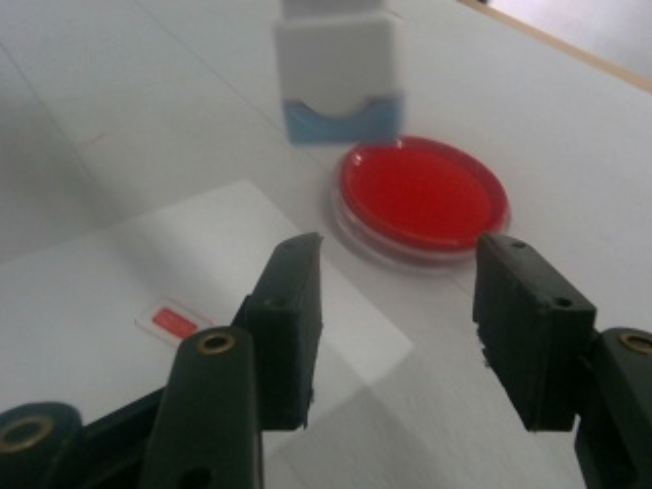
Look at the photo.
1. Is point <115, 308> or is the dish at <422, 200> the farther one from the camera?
the dish at <422, 200>
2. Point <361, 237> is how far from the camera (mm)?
about 179 mm
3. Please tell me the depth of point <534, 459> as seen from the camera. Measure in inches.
about 5 in
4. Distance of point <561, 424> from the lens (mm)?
about 71 mm
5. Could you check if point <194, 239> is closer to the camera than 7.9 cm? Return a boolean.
false
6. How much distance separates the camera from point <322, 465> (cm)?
about 12 cm
